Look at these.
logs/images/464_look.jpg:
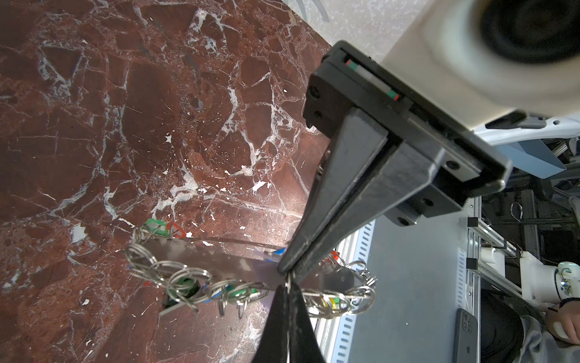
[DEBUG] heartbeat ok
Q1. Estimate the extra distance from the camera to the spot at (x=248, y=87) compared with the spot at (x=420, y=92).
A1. 0.300 metres, approximately.

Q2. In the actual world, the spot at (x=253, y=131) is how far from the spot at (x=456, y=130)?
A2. 0.330 metres

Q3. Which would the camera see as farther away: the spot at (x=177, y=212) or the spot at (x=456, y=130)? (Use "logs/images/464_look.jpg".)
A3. It's the spot at (x=177, y=212).

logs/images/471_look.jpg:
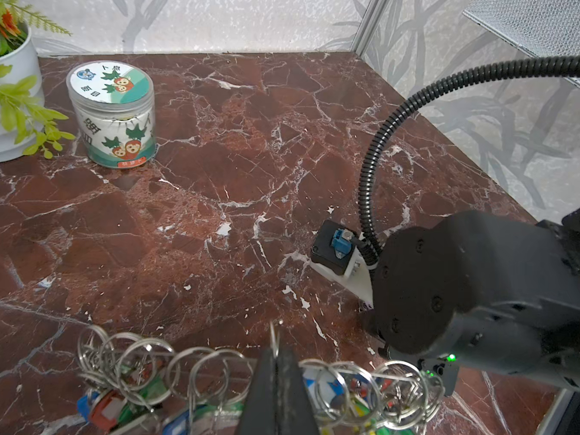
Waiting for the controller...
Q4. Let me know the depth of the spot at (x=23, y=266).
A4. About 0.260 metres.

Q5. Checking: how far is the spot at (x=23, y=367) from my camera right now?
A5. 0.223 metres from the camera.

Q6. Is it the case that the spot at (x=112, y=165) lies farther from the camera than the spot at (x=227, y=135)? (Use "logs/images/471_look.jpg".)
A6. No.

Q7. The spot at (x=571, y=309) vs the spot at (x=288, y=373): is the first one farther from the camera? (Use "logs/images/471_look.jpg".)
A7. Yes.

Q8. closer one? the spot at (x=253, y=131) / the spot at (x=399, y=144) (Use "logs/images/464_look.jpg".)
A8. Should be the spot at (x=399, y=144).

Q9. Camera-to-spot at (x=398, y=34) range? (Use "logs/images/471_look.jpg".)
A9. Approximately 0.738 metres.

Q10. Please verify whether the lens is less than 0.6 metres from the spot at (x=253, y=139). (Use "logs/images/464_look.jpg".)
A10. Yes.

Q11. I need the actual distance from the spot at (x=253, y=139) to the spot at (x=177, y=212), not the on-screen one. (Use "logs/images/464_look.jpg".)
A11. Around 0.172 metres.

